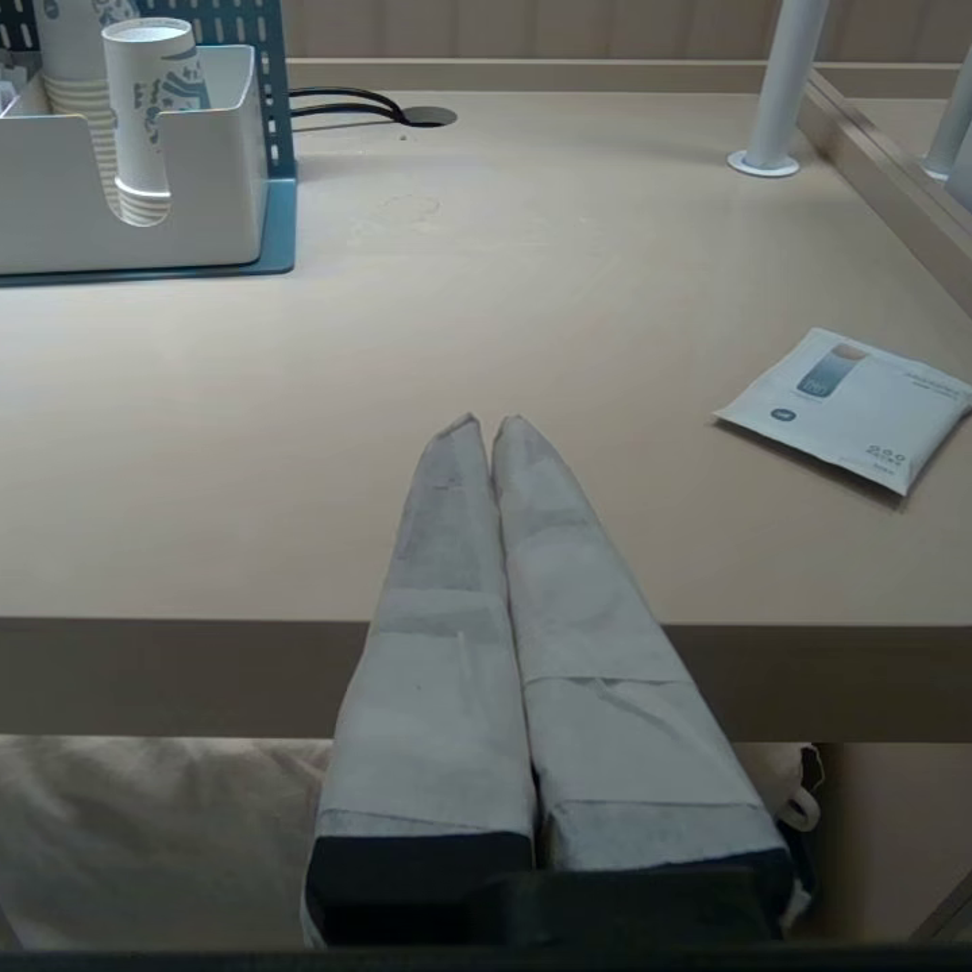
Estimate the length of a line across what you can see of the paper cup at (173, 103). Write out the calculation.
Actual span ~ 5.7 cm
Edges: (113, 111), (210, 99)
Apparent span = sqrt((210 - 113)**2 + (111 - 99)**2) = 98 px
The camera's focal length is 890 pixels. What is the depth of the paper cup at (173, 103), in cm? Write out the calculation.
Depth = focal length * actual span / apparent span = 890 * 5.7 / 98 = 51.8 cm
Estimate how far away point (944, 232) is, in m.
0.572
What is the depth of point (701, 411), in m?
0.463
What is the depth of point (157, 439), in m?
0.447
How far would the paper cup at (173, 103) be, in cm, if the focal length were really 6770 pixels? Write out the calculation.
Depth = focal length * actual span / apparent span = 6770 * 5.7 / 98 = 393.8 cm
